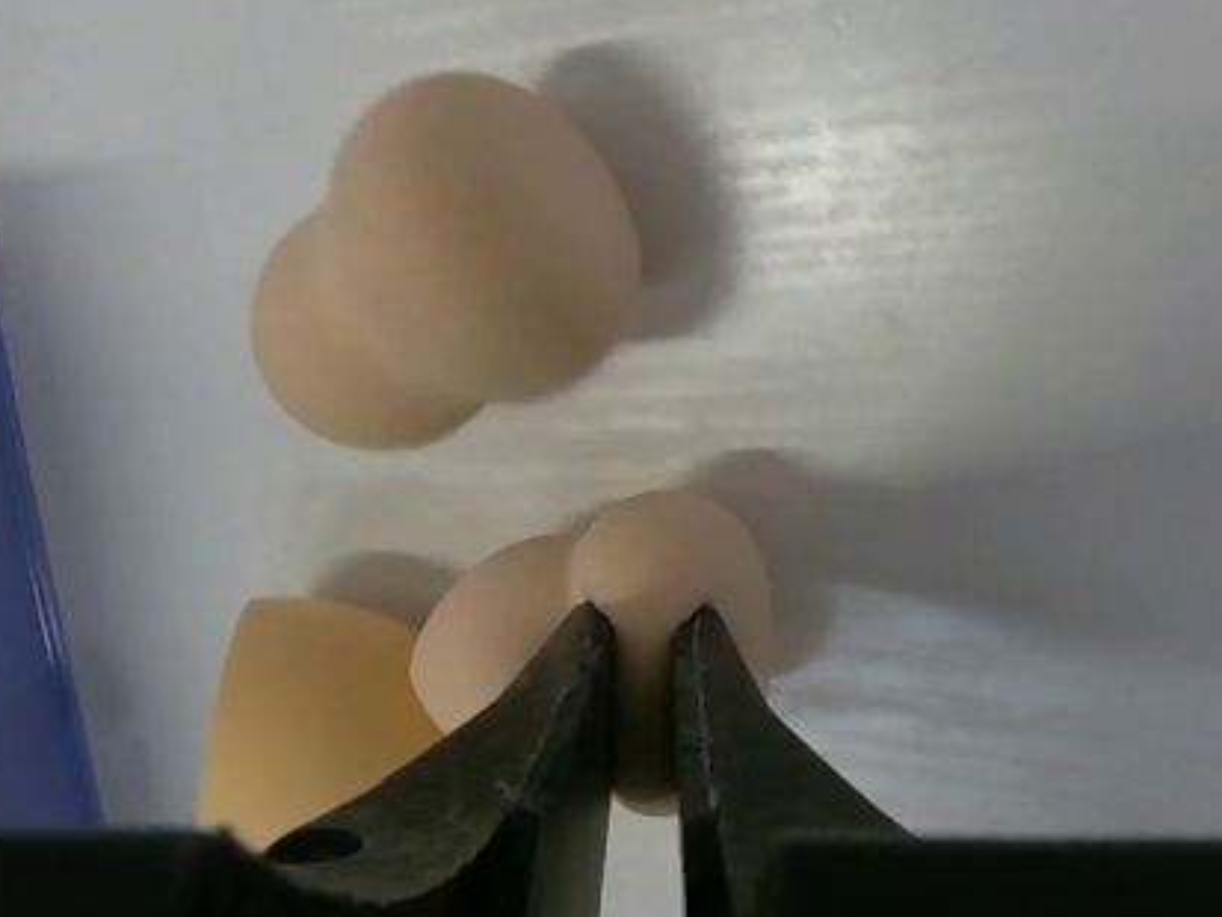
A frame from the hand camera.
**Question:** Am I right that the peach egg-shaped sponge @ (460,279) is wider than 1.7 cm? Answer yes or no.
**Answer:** Yes

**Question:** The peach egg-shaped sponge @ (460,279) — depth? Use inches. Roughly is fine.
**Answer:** 5 in

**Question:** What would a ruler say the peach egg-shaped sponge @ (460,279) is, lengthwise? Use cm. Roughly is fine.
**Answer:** 5 cm

